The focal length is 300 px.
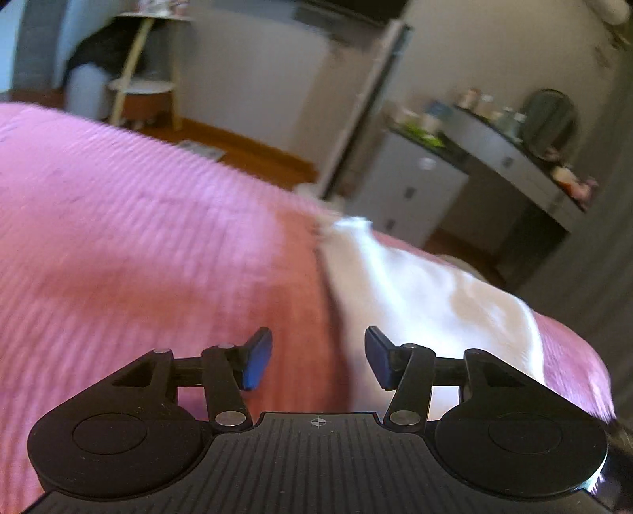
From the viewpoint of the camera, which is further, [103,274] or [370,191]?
[370,191]

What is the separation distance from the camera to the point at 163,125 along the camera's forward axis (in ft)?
4.860

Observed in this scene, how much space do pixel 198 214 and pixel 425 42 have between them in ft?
4.877

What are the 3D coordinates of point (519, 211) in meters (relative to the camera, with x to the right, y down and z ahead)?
(1.276, -0.324, 1.549)

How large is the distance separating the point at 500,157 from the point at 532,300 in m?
0.852

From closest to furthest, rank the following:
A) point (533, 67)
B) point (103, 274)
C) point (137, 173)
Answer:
point (103, 274) → point (137, 173) → point (533, 67)

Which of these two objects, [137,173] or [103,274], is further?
[137,173]

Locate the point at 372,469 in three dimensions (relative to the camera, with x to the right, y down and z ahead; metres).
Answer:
(0.010, 0.041, 0.047)

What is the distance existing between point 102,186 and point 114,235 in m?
0.081

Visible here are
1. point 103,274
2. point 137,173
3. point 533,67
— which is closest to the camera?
point 103,274

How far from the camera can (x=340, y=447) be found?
2.10 inches

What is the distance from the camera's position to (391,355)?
0.102 metres

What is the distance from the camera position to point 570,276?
112.4 centimetres

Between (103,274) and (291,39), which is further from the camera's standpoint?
(291,39)

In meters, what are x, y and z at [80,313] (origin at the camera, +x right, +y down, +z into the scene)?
(-0.156, 0.034, 0.143)

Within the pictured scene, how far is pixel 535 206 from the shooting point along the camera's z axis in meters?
1.483

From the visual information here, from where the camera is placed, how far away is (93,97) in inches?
40.65

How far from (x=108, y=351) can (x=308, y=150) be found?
62.91 inches

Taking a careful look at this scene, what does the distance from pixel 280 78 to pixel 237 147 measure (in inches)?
18.76

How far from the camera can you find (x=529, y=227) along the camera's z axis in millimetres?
1502

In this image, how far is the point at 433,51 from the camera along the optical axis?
3.649 feet

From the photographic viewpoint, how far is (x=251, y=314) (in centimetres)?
20.3

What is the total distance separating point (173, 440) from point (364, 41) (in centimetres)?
165.2
